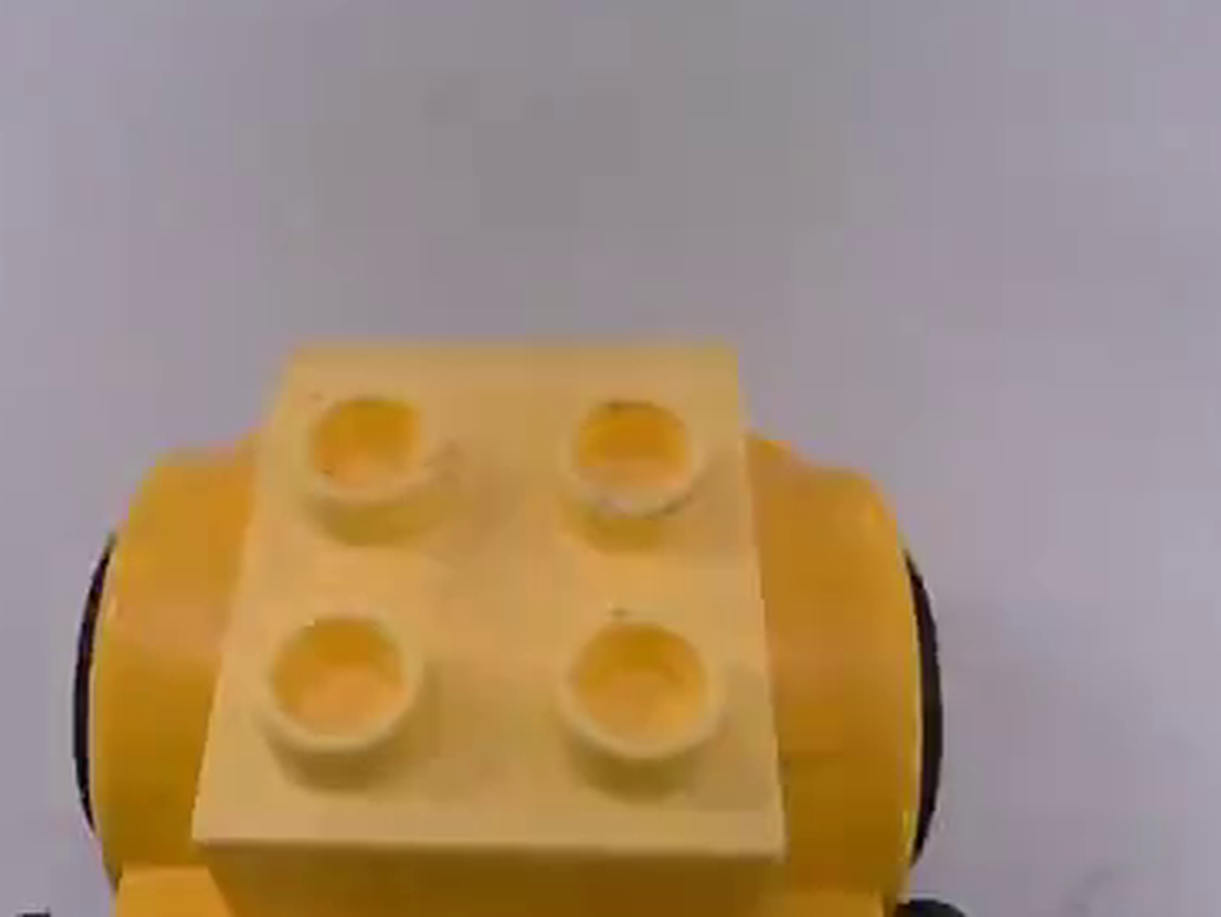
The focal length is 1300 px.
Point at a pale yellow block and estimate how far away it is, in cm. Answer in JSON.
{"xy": [484, 508], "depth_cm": 8.4}
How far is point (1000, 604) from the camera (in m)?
0.127
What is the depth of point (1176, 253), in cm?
15.7
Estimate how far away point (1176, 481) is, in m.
0.136
